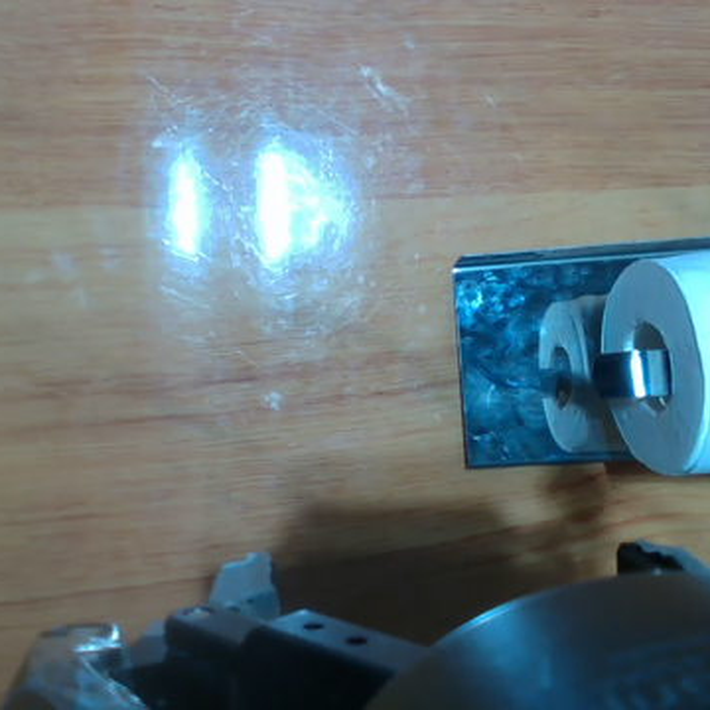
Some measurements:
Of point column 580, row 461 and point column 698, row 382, point column 580, row 461 is lower.
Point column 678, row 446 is 9.1 cm above the table.
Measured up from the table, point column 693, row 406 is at 10.6 cm.
